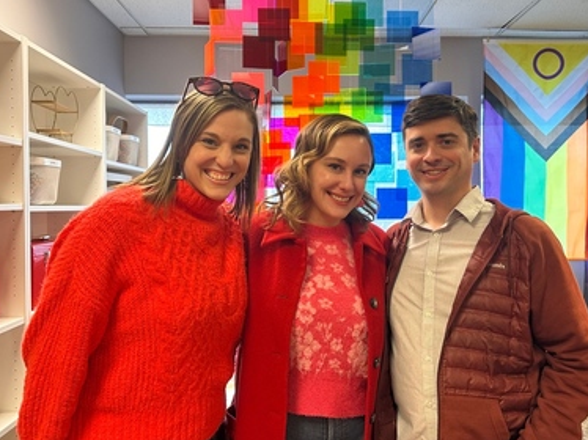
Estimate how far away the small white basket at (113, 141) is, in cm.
270.3
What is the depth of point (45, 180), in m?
2.025
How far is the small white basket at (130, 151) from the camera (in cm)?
293.0
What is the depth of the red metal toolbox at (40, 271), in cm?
195.6
